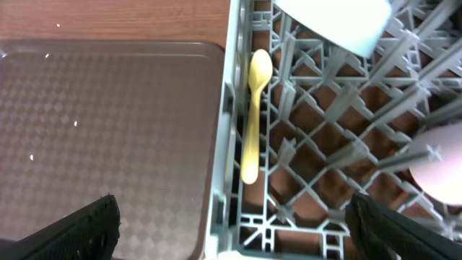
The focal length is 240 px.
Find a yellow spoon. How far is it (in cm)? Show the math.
Position in the image: (260, 73)
Endpoints: (247, 183), (263, 49)
Size in pixels = √((263 - 247)² + (183 - 49)²) = 135 px
Physical size ≈ 16.1 cm
Distance from the camera = focal length · physical size / size in pixels = 240 · 16.1 / 135 = 28.6 cm
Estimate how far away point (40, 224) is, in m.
0.290
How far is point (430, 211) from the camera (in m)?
0.230
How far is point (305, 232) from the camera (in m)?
0.250
